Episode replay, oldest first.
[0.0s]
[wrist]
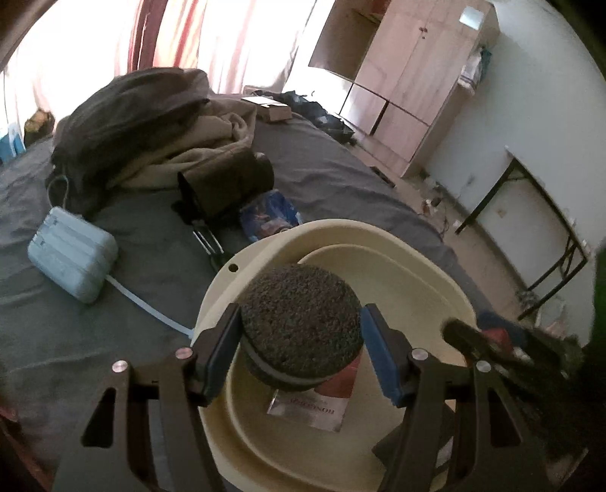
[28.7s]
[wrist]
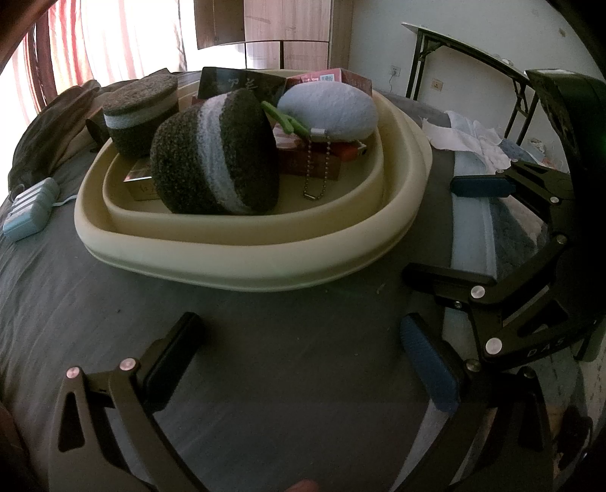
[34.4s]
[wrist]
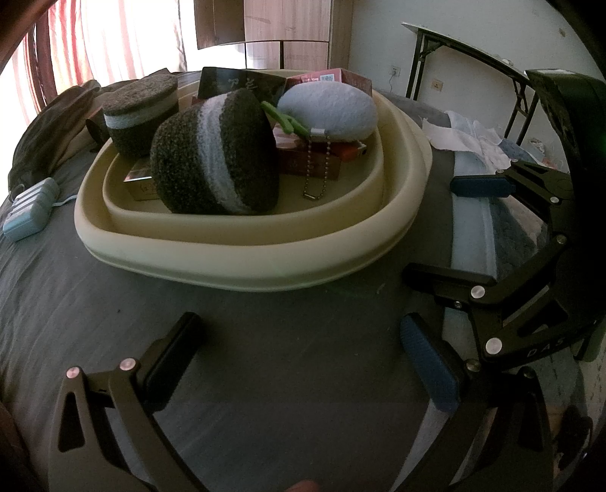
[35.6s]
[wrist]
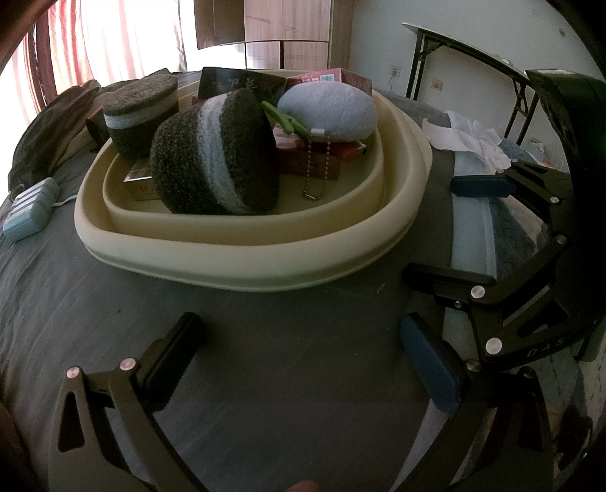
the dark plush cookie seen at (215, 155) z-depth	3.7 inches
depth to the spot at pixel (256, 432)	3.8 inches
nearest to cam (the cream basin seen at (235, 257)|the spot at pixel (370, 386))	The cream basin seen at (235, 257)
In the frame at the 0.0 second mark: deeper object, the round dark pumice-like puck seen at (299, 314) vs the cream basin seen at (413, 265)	The cream basin
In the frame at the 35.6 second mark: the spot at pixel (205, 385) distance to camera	4.4 inches
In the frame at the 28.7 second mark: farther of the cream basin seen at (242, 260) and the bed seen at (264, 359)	The bed
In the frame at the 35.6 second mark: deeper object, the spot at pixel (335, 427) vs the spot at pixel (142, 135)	The spot at pixel (142, 135)
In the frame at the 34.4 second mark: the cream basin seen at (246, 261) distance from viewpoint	3.4 inches
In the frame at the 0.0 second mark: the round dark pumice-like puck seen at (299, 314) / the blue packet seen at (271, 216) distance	5.7 inches
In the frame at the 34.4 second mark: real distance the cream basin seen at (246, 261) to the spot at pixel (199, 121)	2.8 inches
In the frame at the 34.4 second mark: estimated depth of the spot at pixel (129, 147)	5.4 inches
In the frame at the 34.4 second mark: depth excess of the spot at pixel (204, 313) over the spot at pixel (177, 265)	2.0 inches
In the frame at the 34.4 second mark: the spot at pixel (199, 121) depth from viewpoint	3.6 inches
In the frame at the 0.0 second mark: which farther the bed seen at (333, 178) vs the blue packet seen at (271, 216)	The bed
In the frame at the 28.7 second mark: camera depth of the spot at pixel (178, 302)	5.5 inches
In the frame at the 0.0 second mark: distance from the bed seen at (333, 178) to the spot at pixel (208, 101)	8.5 inches
